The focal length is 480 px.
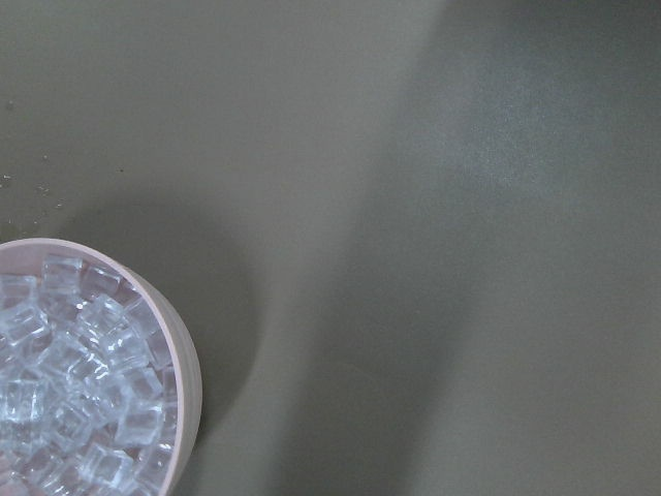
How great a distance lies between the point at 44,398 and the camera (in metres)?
0.31

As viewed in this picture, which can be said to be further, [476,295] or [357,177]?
[357,177]

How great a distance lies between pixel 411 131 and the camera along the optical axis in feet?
1.17

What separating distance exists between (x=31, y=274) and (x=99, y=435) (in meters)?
0.12

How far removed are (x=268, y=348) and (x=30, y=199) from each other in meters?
0.25

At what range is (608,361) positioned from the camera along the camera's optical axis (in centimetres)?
31.3

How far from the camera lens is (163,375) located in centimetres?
30.7

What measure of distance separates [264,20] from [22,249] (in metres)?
0.25

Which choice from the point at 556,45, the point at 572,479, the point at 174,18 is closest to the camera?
the point at 572,479

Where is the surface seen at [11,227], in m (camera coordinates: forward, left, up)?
(0.408, 0.274, 0.016)

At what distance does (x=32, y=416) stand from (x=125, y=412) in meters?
0.06

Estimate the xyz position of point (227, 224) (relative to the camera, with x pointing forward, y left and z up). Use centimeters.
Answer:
(37.3, 8.1, 1.7)

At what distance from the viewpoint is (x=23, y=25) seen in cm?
43.7

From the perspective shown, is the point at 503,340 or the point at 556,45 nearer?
the point at 503,340

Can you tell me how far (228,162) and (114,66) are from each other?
0.14 meters

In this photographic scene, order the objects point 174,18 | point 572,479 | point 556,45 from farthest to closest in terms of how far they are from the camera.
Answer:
1. point 174,18
2. point 556,45
3. point 572,479

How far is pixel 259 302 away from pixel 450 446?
0.551 ft

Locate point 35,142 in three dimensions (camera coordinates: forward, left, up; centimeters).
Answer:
(41.6, 25.8, 9.1)

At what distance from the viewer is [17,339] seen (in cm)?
31.9

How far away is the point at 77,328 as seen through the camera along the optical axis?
317 millimetres

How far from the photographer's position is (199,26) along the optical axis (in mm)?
403

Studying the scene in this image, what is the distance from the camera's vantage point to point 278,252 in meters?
0.36

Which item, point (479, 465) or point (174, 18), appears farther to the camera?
point (174, 18)
